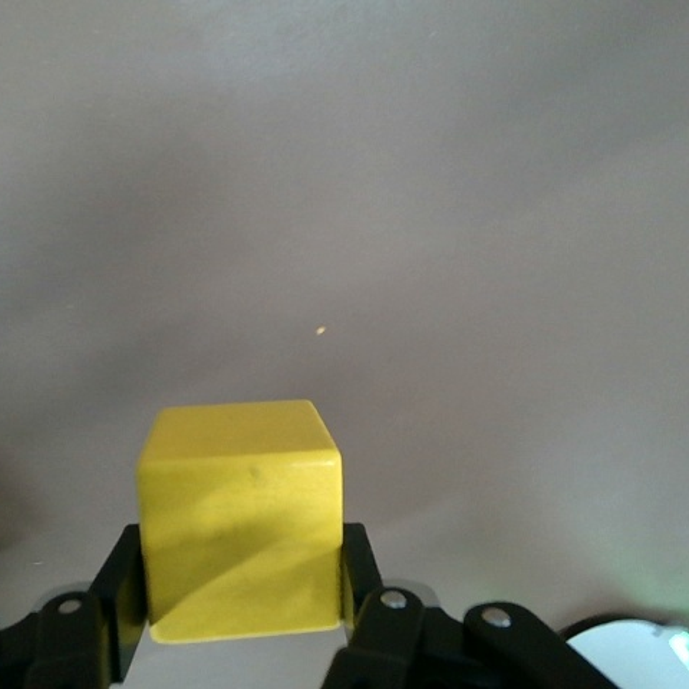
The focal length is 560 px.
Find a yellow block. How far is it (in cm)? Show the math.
Pixel: (238, 516)
Endpoints: (139, 528), (341, 515)
Size in pixels = √((341 − 139)² + (528 − 515)²) = 202 px
True size ≈ 4.8 cm
Depth = focal length × true size ÷ size in pixels = 560 × 4.8 ÷ 202 = 13.3 cm
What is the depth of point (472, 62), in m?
0.33
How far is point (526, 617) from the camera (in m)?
0.11
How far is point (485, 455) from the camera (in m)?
0.47
